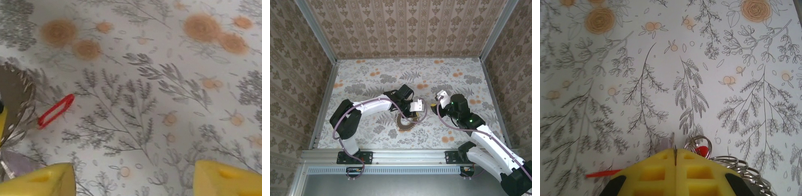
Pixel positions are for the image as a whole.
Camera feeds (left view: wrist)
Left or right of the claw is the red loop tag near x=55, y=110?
Should be left.
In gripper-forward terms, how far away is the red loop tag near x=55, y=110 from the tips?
About 17.3 cm.
